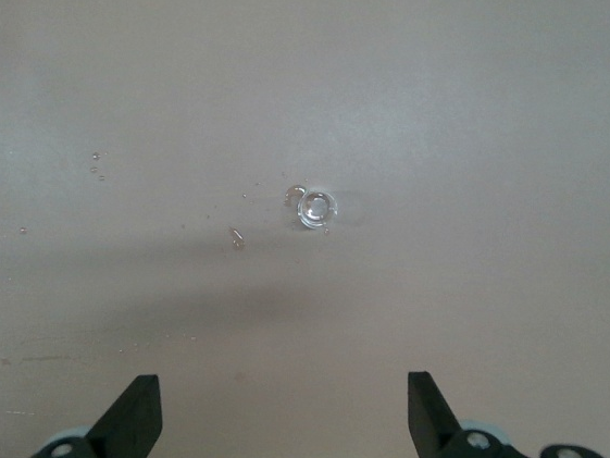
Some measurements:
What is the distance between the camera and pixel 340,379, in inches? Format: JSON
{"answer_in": 24.7}
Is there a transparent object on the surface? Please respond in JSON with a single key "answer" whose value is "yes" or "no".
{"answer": "yes"}
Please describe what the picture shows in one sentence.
The picture shows a small, clear, round object on a plain greyish-beige surface dotted with droplets, with two black gripper fingers visible at the bottom edge.
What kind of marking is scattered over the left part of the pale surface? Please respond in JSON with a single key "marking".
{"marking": "small clear droplets"}
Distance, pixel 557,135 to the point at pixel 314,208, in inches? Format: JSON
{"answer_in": 14.0}
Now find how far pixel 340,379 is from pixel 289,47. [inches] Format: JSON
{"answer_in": 18.9}
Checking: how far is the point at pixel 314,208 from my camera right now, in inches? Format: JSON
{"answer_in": 23.4}
